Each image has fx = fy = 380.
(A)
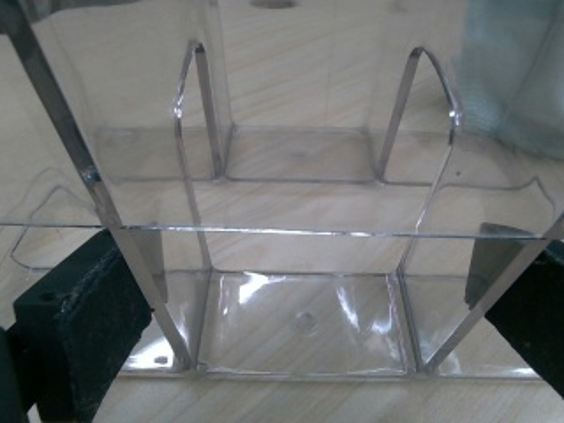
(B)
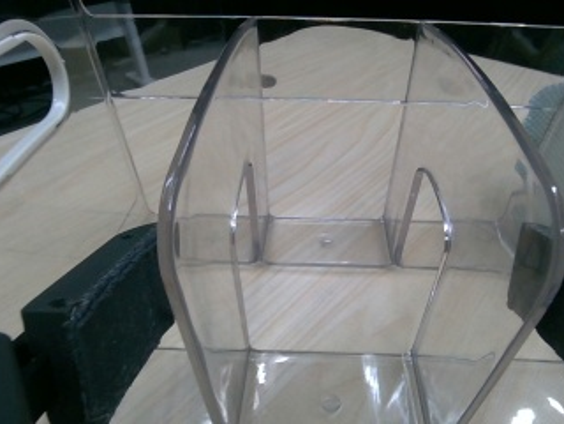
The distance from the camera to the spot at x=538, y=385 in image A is 0.131m.
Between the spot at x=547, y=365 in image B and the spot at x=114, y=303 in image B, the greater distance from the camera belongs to the spot at x=547, y=365 in image B.
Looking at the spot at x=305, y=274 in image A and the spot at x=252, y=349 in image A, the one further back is the spot at x=305, y=274 in image A.
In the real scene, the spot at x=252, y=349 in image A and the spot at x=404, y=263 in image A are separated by 0.074m, point to point.
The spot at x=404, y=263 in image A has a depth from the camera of 0.166m.
